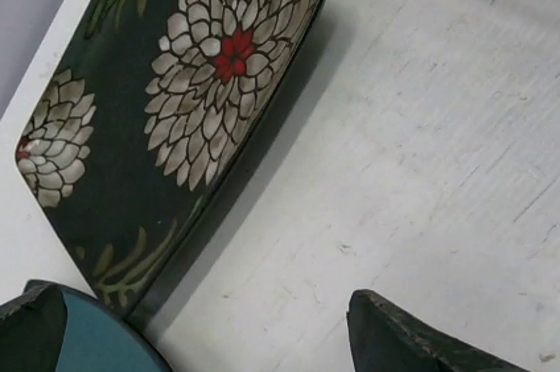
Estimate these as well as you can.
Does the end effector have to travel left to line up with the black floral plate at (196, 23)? yes
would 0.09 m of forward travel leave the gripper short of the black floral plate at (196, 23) yes
